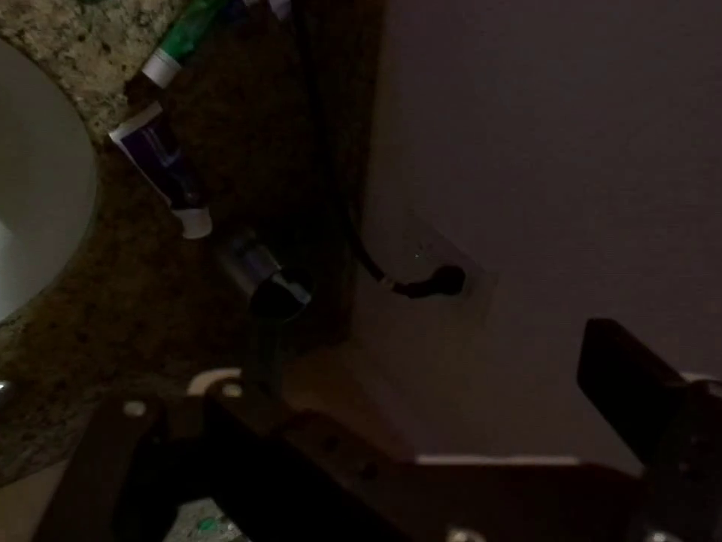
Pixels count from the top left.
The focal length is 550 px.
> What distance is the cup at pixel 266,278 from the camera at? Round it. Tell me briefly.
57 centimetres.
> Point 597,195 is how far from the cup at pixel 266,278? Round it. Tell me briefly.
32 centimetres
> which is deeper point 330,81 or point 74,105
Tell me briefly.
My answer is point 330,81.
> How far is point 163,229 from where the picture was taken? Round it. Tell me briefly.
It's about 56 centimetres away.
